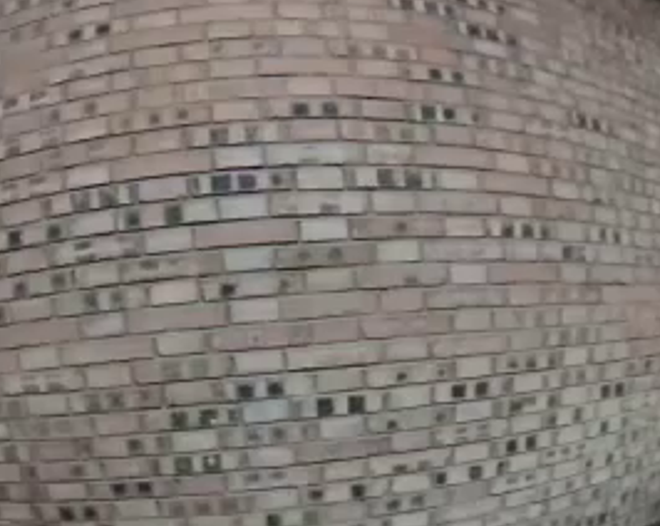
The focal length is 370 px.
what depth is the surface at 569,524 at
1.025 m.
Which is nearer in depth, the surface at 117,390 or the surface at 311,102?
The surface at 117,390.
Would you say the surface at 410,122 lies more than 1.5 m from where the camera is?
Nope.
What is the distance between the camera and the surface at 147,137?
0.865 m.
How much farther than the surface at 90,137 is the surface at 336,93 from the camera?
0.145 m.
